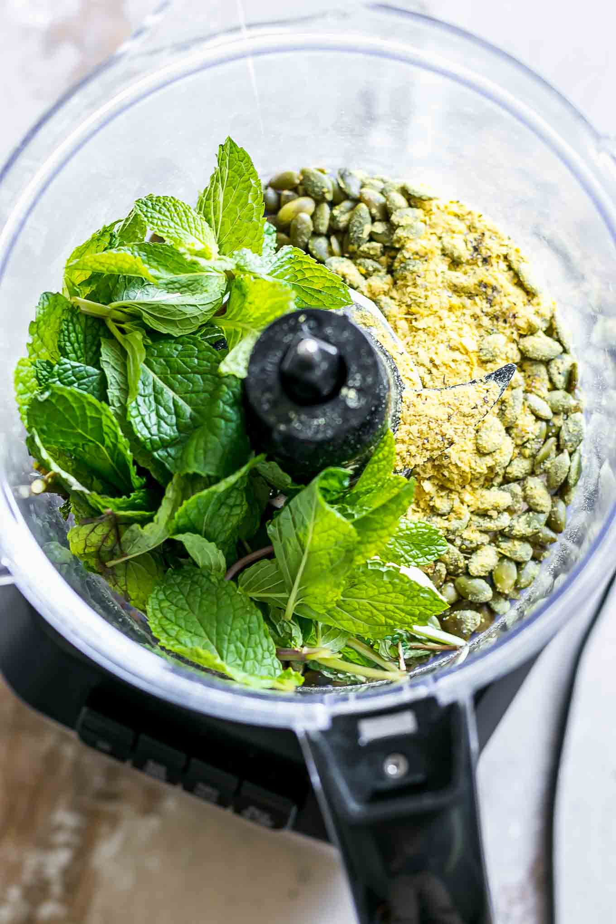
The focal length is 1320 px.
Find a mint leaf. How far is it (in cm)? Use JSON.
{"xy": [314, 542], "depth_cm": 39.1}
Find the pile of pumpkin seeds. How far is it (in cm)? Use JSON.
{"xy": [534, 397], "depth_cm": 48.7}
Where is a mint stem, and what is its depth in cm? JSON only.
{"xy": [361, 669], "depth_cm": 43.4}
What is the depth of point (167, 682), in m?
0.394
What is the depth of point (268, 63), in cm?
48.5
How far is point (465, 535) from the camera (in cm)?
47.8
